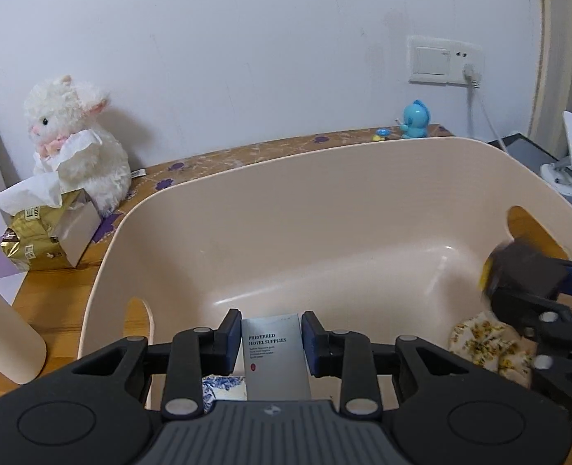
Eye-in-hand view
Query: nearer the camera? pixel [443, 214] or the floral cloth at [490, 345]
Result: the floral cloth at [490, 345]
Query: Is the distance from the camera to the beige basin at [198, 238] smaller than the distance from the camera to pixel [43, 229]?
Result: yes
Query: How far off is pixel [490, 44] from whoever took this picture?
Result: approximately 17.2 in
